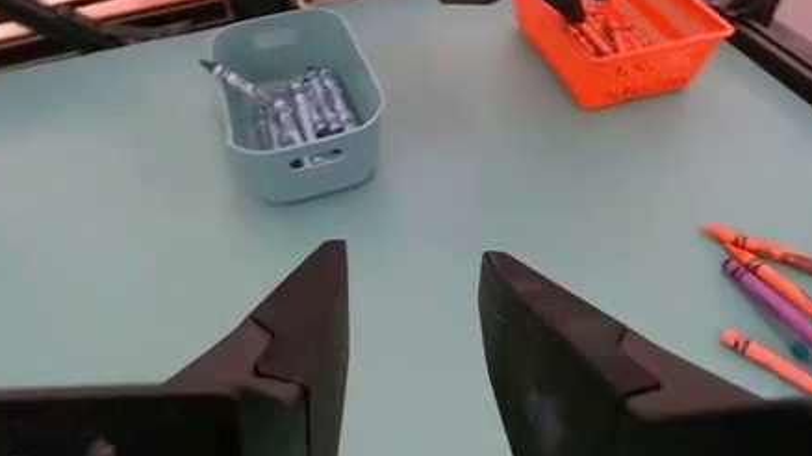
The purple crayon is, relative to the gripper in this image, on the right.
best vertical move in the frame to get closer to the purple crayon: down
